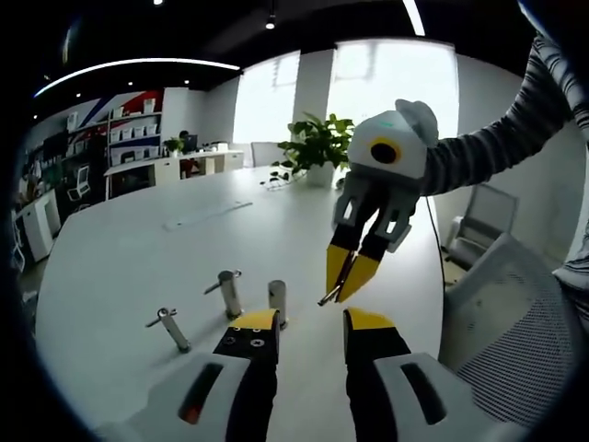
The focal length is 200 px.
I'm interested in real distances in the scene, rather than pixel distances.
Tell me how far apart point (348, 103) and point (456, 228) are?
7.194 ft

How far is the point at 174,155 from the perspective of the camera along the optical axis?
8.304 ft

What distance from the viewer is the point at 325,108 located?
2.470 m

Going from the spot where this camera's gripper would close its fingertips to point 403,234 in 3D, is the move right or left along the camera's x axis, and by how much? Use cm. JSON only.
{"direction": "right", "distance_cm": 8.5}

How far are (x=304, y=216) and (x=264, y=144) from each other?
1.447 metres

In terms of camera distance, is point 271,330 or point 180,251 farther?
point 180,251

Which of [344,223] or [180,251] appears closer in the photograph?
[344,223]

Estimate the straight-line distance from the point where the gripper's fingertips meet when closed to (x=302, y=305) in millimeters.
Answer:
147

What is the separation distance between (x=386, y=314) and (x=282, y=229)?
30.3 centimetres

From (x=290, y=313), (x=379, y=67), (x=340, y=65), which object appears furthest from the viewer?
(x=340, y=65)

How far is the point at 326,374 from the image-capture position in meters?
0.158

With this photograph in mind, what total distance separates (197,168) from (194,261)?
3721 millimetres

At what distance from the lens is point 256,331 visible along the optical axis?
0.257 ft

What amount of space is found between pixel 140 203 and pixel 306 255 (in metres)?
0.663

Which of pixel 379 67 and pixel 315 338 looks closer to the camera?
pixel 315 338

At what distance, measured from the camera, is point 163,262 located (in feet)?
0.930

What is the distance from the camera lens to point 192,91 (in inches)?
151.24

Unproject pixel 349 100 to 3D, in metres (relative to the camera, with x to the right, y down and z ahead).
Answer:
(0.603, -1.764, 2.332)

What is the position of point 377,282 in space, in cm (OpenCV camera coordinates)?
(12.1, 9.8, 30.9)

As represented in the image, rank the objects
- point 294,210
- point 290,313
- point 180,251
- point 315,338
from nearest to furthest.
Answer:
point 315,338 < point 290,313 < point 180,251 < point 294,210

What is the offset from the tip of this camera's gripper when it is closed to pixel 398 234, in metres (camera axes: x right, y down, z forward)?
(0.079, -0.050, 0.048)

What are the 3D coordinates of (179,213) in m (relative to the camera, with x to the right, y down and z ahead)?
(-0.378, -0.035, 0.492)

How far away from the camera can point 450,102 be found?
156.7 cm

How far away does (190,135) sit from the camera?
9.732ft

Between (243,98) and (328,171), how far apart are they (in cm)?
401.7

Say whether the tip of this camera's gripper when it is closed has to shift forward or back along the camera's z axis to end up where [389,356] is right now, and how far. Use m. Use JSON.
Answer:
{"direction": "back", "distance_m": 0.056}

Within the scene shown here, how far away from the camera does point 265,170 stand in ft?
4.028
